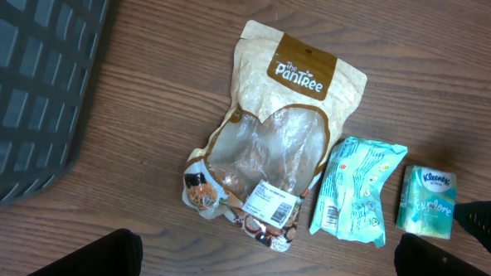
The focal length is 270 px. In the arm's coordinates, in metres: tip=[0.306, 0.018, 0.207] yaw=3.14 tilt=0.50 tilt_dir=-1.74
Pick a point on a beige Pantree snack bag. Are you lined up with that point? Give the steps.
Beige Pantree snack bag: pixel (251, 174)
Going straight down, the gripper lands at: (248, 189)
Gap right in the image: about 0.003 m
Gap up in the image: about 0.015 m
Image right, in the arm's axes = (cos(yaw), sin(yaw)) = (cos(3.14), sin(3.14)) = (-1.000, 0.002)
Image up, in the arm's axes = (-sin(yaw), cos(yaw)) = (-0.002, -1.000)
Move = gap right * image right + gap up * image up = 0.003 * (-1.000, 0.002) + 0.015 * (-0.002, -1.000) = (-0.003, -0.015) m
Target = tip + move = (0.306, 0.018) + (-0.003, -0.015) = (0.303, 0.003) m
Length of the move = sqrt((-0.003)^2 + (-0.015)^2) = 0.015 m
Lined up (within 0.02 m)? 0.015 < 0.02, so yes
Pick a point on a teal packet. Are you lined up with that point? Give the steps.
Teal packet: pixel (366, 160)
Going straight down, the gripper lands at: (248, 189)
Gap right in the image: about 0.124 m
Gap up in the image: about 0.031 m
Image right, in the arm's axes = (cos(yaw), sin(yaw)) = (cos(3.14), sin(3.14)) = (-1.000, 0.002)
Image up, in the arm's axes = (-sin(yaw), cos(yaw)) = (-0.002, -1.000)
Move = gap right * image right + gap up * image up = 0.124 * (-1.000, 0.002) + 0.031 * (-0.002, -1.000) = (-0.124, -0.031) m
Target = tip + move = (0.306, 0.018) + (-0.124, -0.031) = (0.182, -0.013) m
Length of the move = sqrt((-0.124)^2 + (-0.031)^2) = 0.128 m
Lined up (within 0.02 m)? 0.128 >= 0.02, so no
